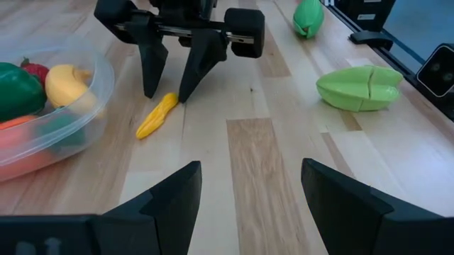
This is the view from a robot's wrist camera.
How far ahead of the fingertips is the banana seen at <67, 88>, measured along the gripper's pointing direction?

It's 0.123 meters.

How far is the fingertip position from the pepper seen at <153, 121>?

Around 0.149 meters, I'd say.

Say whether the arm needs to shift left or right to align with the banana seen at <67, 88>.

Left, judging by the image.

